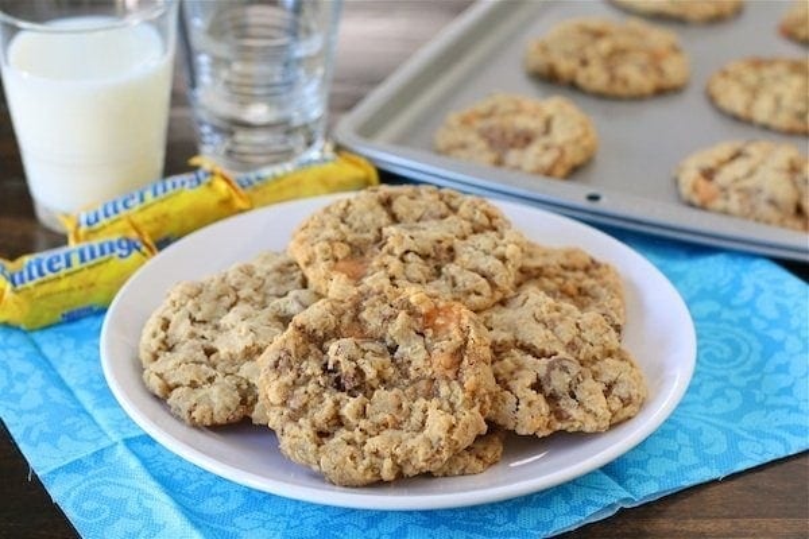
Distance from camera to the yellow candy wrapper at (162, 208) minus distance to the white plate at (522, 456): what is it?
Close to 5.9 inches.
Distance from camera to point (766, 361) minus distance to the cookie at (378, 384): what is it?
Close to 4.2 inches.
Can you tell if the stack of cookies is more than 11 inches away from the camera?
yep
Measure the stack of cookies at (399, 340) to the yellow candy wrapper at (162, 208), straight line.
roughly 7.4 inches
How far away from the viewer does point (486, 233) sit?
That's 25.0 inches.
Tell me the distance from the camera to point (208, 371).
Its depth is about 23.2 inches.
